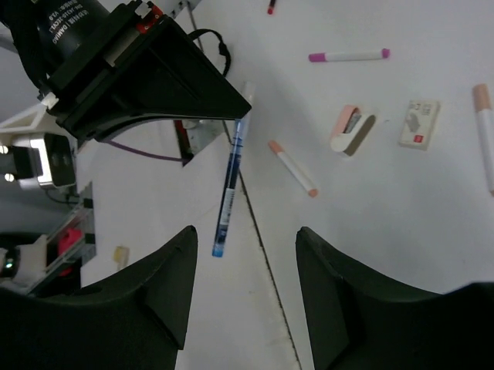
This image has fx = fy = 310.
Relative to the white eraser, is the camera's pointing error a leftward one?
yes
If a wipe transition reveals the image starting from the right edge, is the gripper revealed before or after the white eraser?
after
